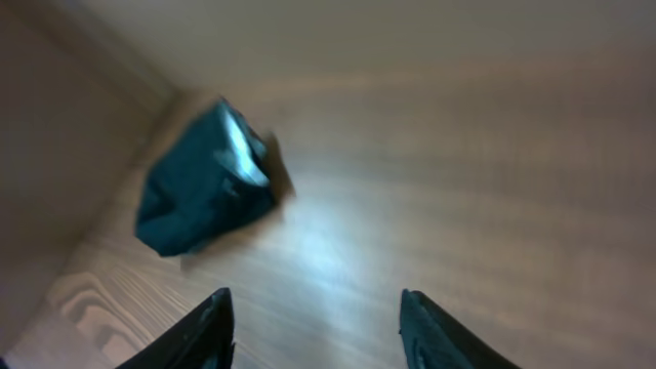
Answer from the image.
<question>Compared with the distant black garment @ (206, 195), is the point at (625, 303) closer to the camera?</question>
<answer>Yes</answer>
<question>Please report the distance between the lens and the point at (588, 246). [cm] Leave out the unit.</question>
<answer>34.5</answer>
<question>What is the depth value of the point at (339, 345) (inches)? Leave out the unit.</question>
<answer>16.1</answer>
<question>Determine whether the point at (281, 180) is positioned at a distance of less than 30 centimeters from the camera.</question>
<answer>No</answer>
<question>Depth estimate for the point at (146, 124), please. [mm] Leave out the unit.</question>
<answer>947</answer>
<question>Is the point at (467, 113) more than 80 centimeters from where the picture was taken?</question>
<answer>No</answer>
